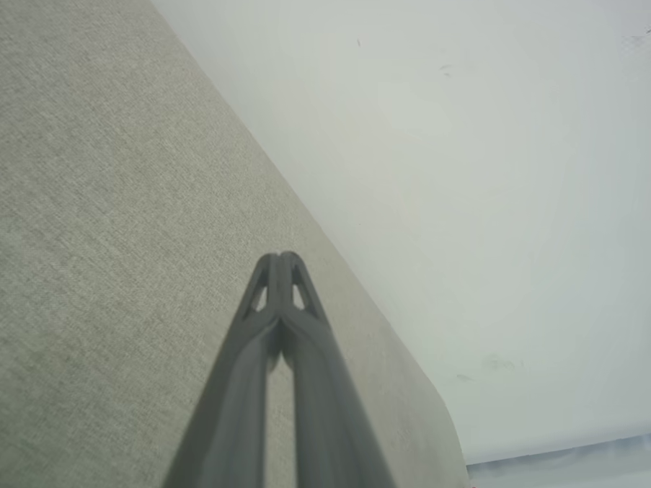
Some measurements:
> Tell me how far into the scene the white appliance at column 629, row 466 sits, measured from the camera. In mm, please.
~1035 millimetres
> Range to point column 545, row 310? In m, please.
~0.811 metres
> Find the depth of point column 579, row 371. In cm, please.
~92.2 centimetres
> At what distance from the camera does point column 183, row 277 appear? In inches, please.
~8.5 inches
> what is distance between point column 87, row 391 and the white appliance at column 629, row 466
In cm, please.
~144.2 centimetres
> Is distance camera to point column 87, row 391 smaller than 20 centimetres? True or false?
true
